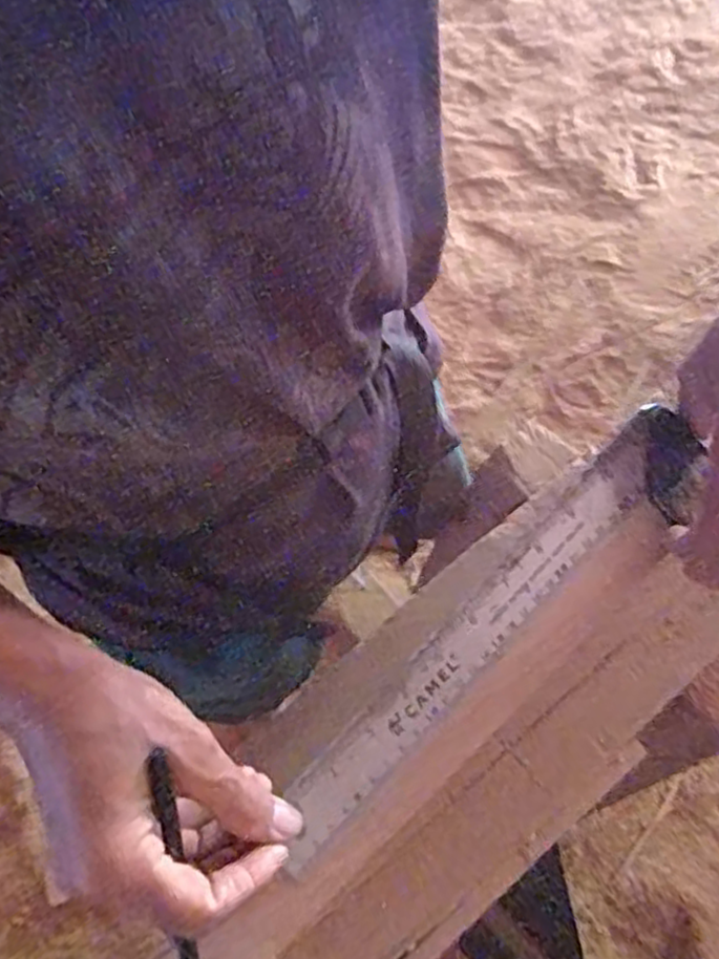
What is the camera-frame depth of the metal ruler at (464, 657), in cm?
38.1
